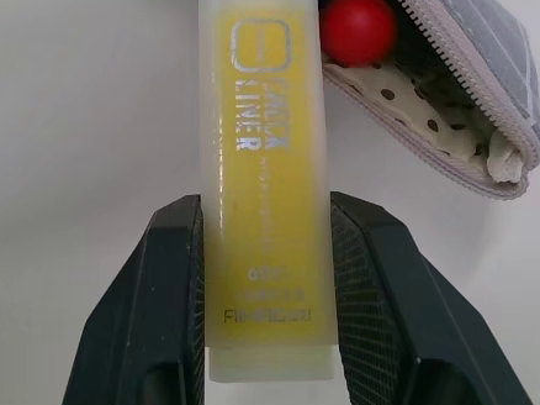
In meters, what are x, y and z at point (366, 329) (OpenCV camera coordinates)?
(0.014, 0.018, 0.073)

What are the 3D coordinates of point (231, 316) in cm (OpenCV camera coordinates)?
(-0.7, 2.0, 8.8)

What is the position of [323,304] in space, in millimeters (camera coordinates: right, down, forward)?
(9, 18, 89)

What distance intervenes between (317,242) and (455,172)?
0.075 metres

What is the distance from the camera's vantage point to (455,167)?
14.7 cm

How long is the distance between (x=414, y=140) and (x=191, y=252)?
0.094 meters

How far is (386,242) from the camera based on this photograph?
7.5 cm

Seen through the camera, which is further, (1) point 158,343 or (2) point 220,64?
(2) point 220,64

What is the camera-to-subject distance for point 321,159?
0.094 m

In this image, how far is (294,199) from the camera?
0.298 feet

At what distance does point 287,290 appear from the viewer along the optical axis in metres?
0.088

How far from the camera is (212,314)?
0.088 metres

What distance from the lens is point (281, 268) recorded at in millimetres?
89

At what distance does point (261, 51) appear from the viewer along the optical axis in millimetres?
94

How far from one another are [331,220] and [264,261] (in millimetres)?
15

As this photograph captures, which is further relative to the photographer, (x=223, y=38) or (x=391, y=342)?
(x=223, y=38)

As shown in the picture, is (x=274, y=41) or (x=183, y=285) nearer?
(x=183, y=285)

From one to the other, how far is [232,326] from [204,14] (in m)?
0.062

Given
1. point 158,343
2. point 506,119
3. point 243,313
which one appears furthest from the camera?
point 506,119

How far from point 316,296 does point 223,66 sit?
0.047m

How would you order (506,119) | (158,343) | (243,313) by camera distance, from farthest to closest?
(506,119), (243,313), (158,343)

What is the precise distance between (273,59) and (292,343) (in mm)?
53

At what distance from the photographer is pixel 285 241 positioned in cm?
8.9
